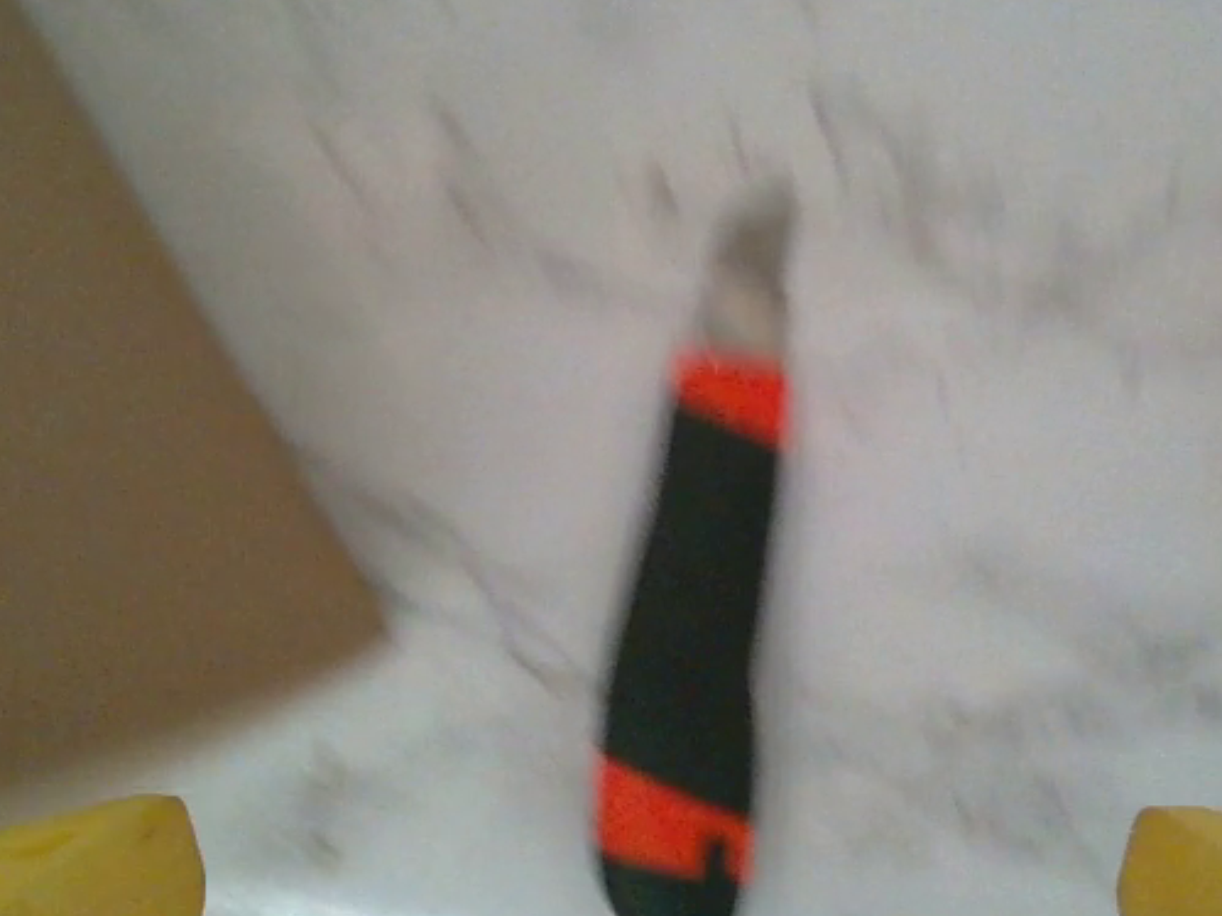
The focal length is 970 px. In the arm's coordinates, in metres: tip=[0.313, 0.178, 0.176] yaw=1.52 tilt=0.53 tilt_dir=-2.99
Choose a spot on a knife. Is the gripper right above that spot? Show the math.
Knife: at (694, 647)
Going straight down, the gripper lands at: (730, 681)
Gap right in the picture ≈ -0.008 m
Gap up in the picture ≈ 0.009 m
Picture right, in the arm's axes = (cos(yaw), sin(yaw)) = (cos(1.52), sin(1.52)) = (0.051, 0.999)
Picture up, in the arm's axes = (-sin(yaw), cos(yaw)) = (-0.999, 0.051)
Move = gap right × picture right + gap up × picture up = -0.008 × (0.051, 0.999) + 0.009 × (-0.999, 0.051) = (-0.009, -0.008) m
Goal = tip + move = (0.313, 0.178) + (-0.009, -0.008) = (0.304, 0.170) m
Length of the move = √((-0.009)² + (-0.008)²) = 0.012 m
Lined up (within 0.02 m)? 0.012 < 0.02, so yes
